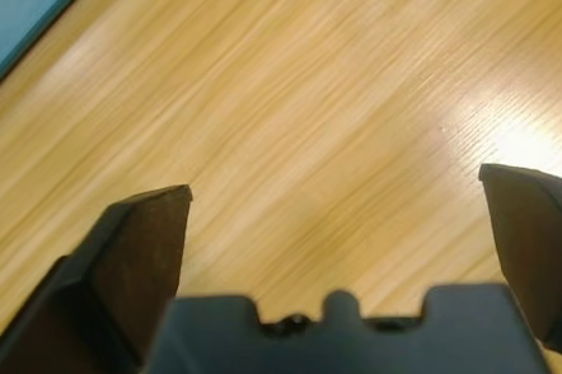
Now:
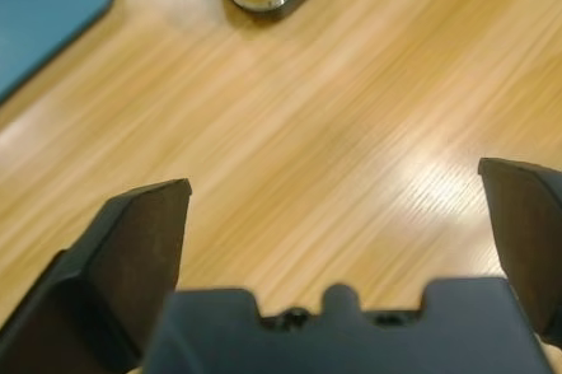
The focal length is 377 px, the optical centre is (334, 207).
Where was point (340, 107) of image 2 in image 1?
[447, 96]
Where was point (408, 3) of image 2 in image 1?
out of view
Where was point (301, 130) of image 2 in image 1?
[391, 128]
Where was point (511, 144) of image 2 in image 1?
out of view
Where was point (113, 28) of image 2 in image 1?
out of view
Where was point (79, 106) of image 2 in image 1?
[102, 80]
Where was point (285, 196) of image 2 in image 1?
[364, 219]
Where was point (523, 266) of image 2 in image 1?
on the gripper
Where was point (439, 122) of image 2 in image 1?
out of view
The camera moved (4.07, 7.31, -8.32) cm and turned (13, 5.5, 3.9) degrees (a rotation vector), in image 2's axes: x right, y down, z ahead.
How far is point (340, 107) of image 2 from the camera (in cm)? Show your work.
Match in image 1: (447, 96)
Lens distortion: small
Without the rotation = (447, 96) rotated by (-13, -5.5, -3.9) degrees = (400, 180)
Shift in y = 180 - 107 = 73 px
Pixels from centre = 180 - 207 = -27 px
Depth = (focal length * move down - pixels from centre * move ahead) / shift = (377 * 7.31 - (-27) * (-8.32)) / 73 = (2755.87 - 224.64) / 73 = 2531.23 / 73 = 34.7 cm
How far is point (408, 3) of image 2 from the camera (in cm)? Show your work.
Match in image 1: out of view, so can't triangulate
Depth ≈ 36.8 cm
